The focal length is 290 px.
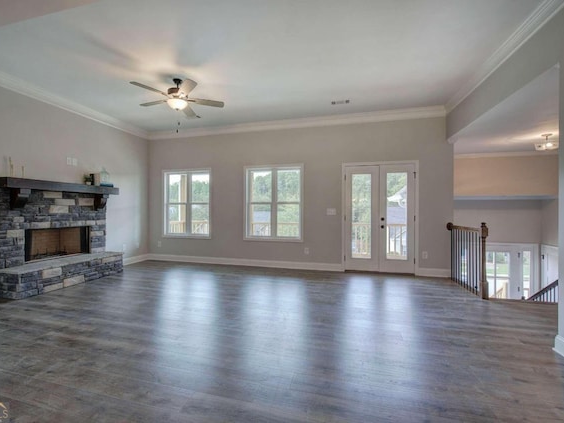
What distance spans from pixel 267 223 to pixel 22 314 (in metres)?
4.13

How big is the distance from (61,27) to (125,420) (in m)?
3.51

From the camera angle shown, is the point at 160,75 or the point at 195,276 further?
the point at 195,276

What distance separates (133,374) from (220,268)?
3.78 metres

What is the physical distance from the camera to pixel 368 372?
2135 millimetres

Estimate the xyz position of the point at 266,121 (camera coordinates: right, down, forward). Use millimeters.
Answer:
(-341, -1879, 5963)

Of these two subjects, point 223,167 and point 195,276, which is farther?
point 223,167

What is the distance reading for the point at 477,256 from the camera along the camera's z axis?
4.48 metres

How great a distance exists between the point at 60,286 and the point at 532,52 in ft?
21.2

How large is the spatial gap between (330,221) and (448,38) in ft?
11.2

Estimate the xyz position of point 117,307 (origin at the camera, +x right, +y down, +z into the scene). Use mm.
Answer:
(-2021, 1176, 3393)

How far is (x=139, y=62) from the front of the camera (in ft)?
11.3

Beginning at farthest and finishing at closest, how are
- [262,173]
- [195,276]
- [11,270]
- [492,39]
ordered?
[262,173], [195,276], [11,270], [492,39]

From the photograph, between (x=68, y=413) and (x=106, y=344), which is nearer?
(x=68, y=413)

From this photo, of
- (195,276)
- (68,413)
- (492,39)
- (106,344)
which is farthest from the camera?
(195,276)

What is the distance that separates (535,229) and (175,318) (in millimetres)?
9196

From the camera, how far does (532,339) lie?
110 inches

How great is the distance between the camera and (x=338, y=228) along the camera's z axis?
5.72m

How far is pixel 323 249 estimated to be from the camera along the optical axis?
19.0 feet

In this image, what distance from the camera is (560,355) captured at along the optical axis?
97.0 inches

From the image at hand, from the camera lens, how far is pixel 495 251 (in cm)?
820

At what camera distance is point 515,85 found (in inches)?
126

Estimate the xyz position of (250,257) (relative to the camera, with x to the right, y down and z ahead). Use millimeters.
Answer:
(-697, 995, 6146)
